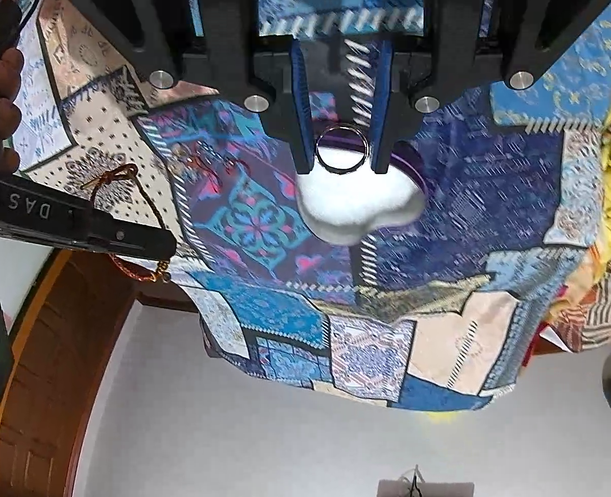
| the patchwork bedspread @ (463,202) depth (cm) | 23.0 |
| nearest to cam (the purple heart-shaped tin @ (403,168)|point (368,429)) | purple heart-shaped tin @ (403,168) |
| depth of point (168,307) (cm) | 210.2 |
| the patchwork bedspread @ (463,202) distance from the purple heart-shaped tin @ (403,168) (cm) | 6.8 |
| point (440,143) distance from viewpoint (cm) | 20.2 |
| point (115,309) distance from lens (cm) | 192.6 |
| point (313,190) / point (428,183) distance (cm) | 8.8 |
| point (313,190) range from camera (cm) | 23.6 |
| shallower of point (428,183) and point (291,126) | point (291,126) |
